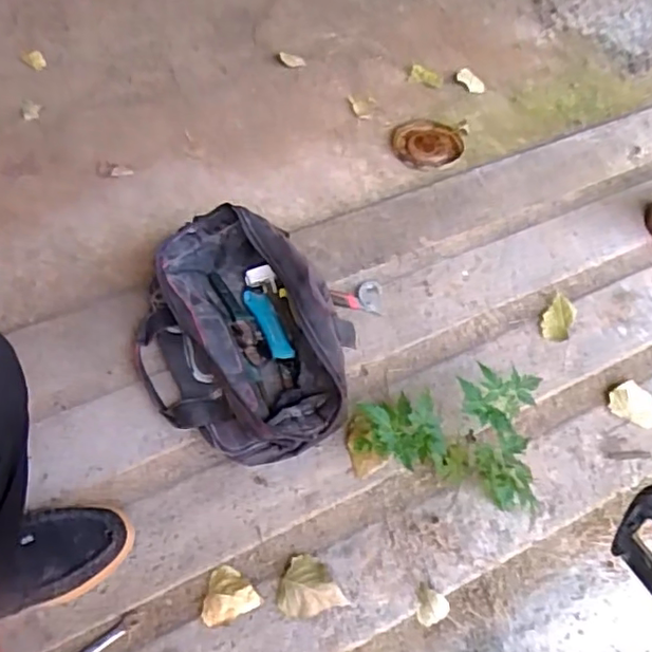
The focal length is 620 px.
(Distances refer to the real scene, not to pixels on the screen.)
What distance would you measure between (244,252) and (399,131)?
1.513 ft

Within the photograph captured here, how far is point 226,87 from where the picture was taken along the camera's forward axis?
1.228 meters

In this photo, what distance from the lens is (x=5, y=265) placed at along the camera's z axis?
0.935 m

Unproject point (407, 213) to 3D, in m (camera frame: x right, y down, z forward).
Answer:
(0.130, -0.186, 1.055)

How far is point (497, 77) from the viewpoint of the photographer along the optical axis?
1.279 metres

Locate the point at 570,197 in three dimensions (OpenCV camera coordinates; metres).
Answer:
(0.416, -0.224, 1.128)

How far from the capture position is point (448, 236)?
104.6 cm

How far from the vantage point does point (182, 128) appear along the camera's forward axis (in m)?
1.151

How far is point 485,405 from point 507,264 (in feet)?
1.111

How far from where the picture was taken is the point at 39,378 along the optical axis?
824 mm

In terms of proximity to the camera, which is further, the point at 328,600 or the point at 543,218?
the point at 543,218

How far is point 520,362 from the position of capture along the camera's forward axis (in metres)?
0.948

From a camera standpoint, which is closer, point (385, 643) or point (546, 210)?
point (385, 643)

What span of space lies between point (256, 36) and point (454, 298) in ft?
2.416

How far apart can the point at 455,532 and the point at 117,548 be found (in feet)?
1.353

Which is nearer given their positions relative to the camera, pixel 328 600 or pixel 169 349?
pixel 328 600

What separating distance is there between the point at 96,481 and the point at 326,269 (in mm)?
457

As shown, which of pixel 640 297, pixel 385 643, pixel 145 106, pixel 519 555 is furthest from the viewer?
pixel 145 106

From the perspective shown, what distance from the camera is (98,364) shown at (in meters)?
0.848

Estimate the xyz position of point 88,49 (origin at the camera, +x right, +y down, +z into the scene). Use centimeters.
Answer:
(-50.5, -58.3, 127.5)

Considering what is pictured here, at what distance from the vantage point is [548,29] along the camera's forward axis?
136.9 centimetres

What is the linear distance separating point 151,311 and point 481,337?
0.488 metres

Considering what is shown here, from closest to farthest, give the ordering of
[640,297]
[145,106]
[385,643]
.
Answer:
[385,643], [640,297], [145,106]
